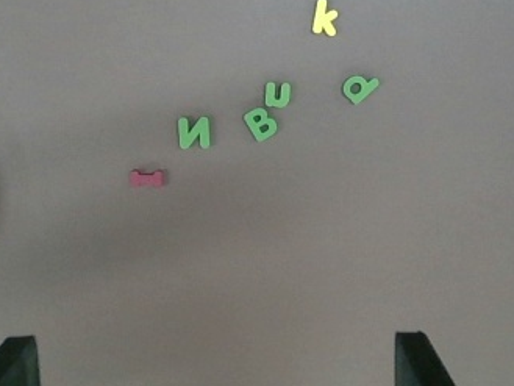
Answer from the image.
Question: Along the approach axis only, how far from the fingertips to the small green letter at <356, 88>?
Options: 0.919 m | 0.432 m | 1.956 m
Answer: 0.432 m

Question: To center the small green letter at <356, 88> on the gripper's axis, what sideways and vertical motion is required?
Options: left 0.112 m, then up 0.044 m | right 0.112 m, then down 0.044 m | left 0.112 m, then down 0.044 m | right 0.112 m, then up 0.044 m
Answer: right 0.112 m, then up 0.044 m

